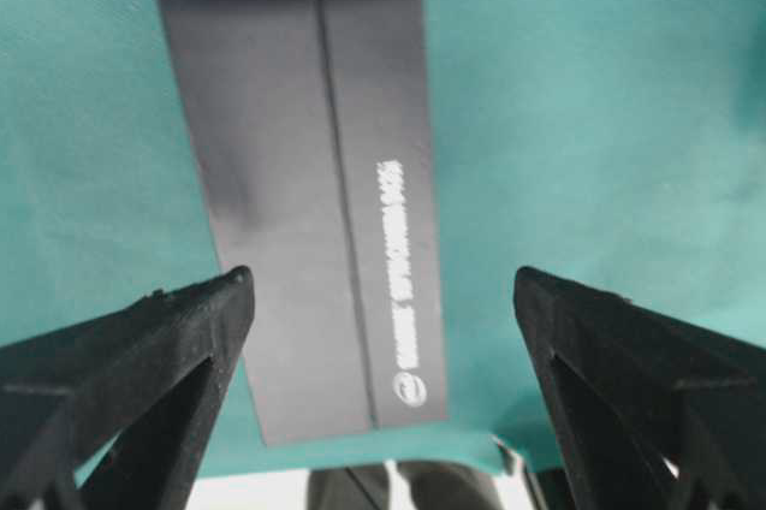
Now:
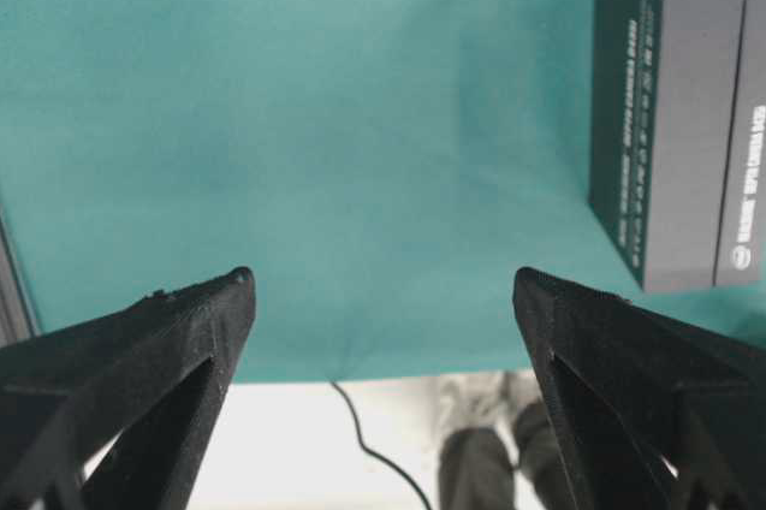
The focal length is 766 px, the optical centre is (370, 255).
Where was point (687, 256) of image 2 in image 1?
[324, 396]
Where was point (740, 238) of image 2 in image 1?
[401, 363]
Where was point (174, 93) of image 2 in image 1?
out of view
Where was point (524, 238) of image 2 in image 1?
hidden
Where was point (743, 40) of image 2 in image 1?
[330, 53]
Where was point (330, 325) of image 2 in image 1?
out of view
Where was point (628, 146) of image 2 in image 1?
hidden
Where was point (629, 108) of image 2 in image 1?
hidden
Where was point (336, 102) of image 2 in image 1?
out of view
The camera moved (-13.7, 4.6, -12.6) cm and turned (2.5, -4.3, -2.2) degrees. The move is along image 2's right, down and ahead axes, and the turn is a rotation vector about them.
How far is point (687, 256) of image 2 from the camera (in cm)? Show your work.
Same point in image 1: (324, 396)
Lens distortion: small
Without the rotation = (324, 396) rotated by (-2.5, 4.3, 2.2) degrees = (375, 430)
Disparity in x = 375 - 687 = -312 px
Pixels from centre = 375 - 370 = 5 px
Depth = (focal length * move right - pixels from centre * move ahead) / disparity = (766 * (-13.7) - 5 * (-12.6)) / (-312) = (-10494.2 - (-63)) / (-312) = -10431.2 / (-312) = 33.4 cm
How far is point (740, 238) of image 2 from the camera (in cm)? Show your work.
Same point in image 1: (401, 363)
Lens distortion: small
Without the rotation = (401, 363) rotated by (-2.5, 4.3, 2.2) degrees = (454, 400)
Disparity in x = 454 - 740 = -286 px
Pixels from centre = 454 - 370 = 84 px
Depth = (focal length * move right - pixels from centre * move ahead) / disparity = (766 * (-13.7) - 84 * (-12.6)) / (-286) = (-10494.2 - (-1058.4)) / (-286) = -9435.8 / (-286) = 33.0 cm
